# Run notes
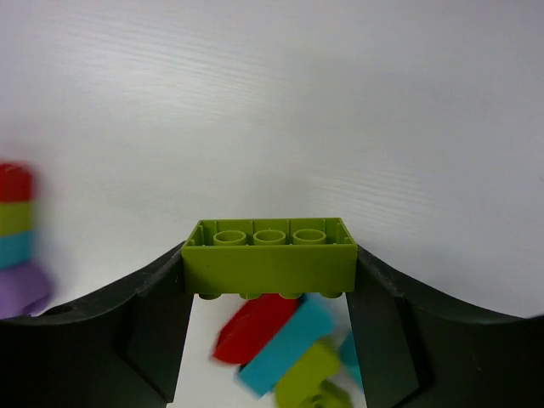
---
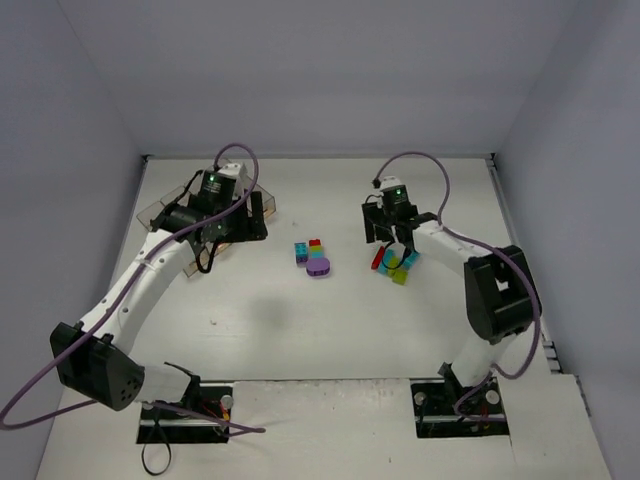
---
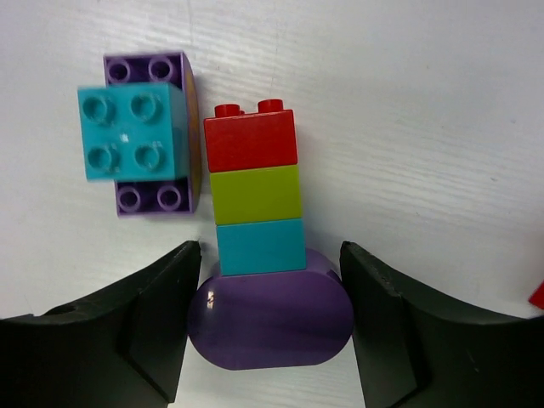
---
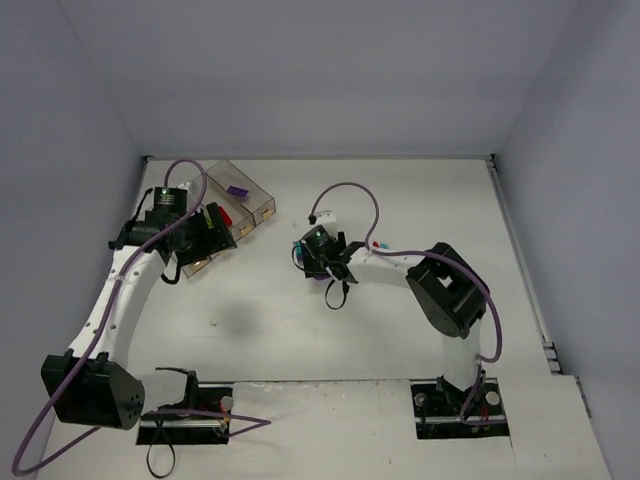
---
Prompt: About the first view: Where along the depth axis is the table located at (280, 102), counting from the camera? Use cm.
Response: 20.1

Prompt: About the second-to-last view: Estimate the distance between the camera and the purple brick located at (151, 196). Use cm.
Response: 13.3

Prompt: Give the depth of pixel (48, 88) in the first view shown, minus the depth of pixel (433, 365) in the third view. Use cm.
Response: 13.7

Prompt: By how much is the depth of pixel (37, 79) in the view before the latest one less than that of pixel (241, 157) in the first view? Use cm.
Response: 5.6

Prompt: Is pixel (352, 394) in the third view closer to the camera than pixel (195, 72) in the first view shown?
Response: Yes

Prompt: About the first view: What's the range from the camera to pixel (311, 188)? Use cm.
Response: 20.5

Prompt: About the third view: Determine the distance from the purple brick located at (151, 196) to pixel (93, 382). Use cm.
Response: 7.9

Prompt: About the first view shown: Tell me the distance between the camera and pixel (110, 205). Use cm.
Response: 20.6

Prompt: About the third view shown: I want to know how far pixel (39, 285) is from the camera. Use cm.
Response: 16.0

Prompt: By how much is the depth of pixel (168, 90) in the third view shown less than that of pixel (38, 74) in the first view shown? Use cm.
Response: 9.0

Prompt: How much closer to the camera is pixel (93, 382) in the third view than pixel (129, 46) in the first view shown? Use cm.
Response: 13.4

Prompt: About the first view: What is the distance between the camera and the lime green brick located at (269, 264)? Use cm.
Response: 12.2

